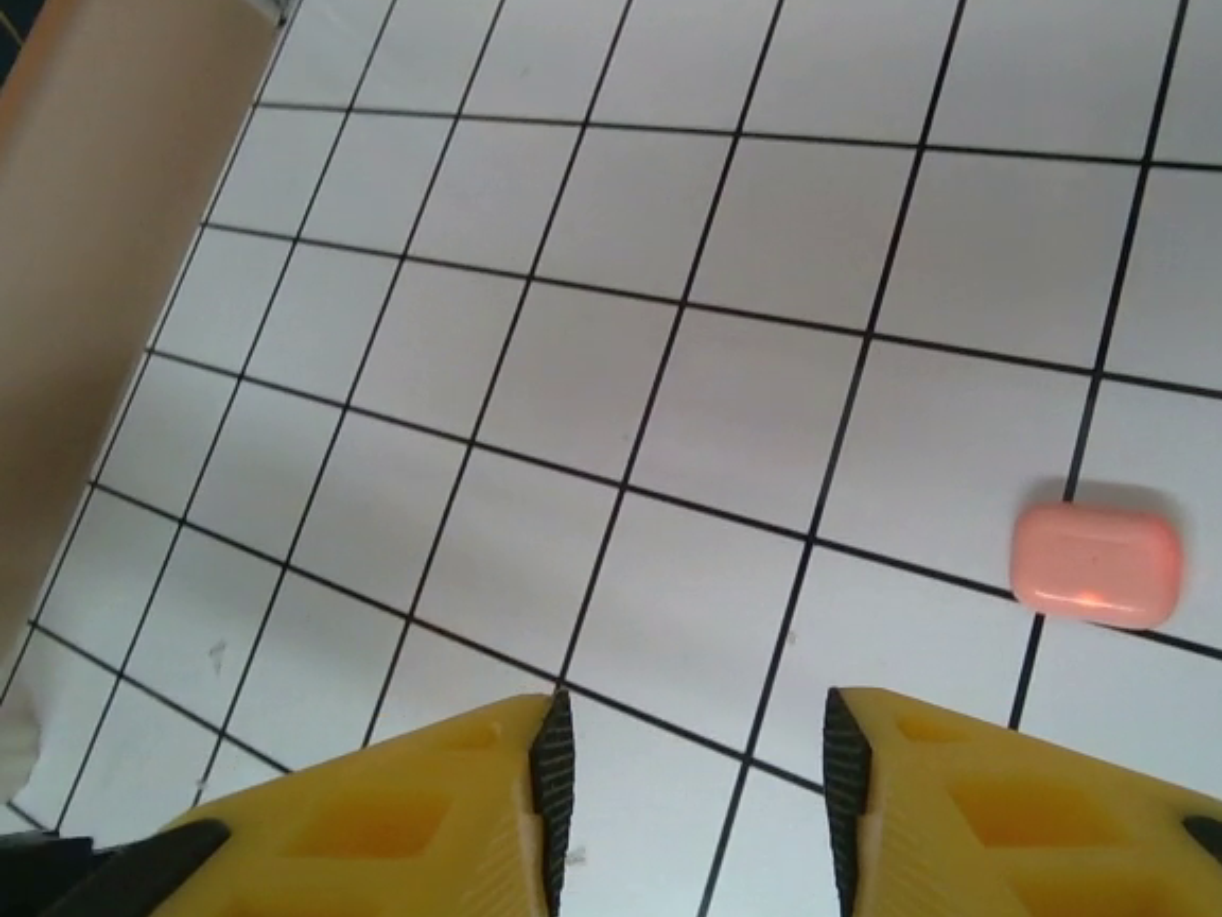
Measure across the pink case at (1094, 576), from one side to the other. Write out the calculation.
Actual size ≈ 4.6 cm
Edges: (1090, 621), (1103, 503)
Apparent size = sqrt((1103 - 1090)^2 + (621 - 503)^2) = 119 px
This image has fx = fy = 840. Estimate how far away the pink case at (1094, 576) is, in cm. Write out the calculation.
Distance = focal length * actual size / apparent size = 840 * 4.6 / 119 = 32.5 cm
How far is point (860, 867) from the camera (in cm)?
7.7
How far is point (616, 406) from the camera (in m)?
0.438
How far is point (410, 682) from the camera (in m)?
0.439
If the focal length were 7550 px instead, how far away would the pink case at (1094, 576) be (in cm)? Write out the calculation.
Distance = focal length * actual size / apparent size = 7550 * 4.6 / 119 = 291.8 cm
